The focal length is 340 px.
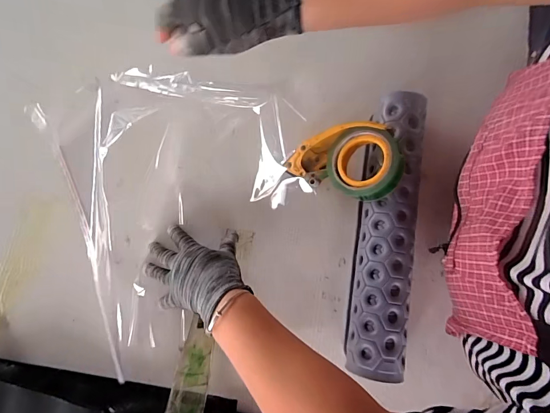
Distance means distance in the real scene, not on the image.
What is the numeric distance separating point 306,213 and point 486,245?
280 millimetres

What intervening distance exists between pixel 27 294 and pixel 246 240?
13.46 inches

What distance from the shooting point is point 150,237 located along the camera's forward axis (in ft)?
1.729

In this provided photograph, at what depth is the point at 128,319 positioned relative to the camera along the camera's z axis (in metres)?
0.496

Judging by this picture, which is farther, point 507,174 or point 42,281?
point 42,281

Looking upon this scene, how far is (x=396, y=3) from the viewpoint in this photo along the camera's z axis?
36.1cm

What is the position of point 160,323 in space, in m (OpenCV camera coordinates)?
(-0.169, 0.172, 0.498)

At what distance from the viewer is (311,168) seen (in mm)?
532

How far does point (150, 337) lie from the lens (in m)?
0.488

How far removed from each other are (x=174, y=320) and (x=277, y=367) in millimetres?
225

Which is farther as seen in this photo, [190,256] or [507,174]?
[190,256]

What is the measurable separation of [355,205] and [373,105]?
0.573 feet

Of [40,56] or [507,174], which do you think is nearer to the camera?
[507,174]

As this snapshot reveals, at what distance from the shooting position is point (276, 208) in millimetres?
535

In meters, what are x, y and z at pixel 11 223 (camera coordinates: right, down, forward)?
(-0.419, 0.027, 0.536)

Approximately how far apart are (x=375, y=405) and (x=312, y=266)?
0.221 metres

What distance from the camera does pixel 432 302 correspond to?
0.516m

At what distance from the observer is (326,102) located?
0.572 meters

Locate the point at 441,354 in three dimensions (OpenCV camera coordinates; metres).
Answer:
(0.253, 0.225, 0.513)

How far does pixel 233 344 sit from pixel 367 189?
24.8cm

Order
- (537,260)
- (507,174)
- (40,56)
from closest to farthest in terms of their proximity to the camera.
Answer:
(537,260)
(507,174)
(40,56)

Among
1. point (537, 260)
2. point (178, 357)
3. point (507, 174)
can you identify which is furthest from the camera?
point (178, 357)

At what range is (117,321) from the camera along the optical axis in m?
0.495
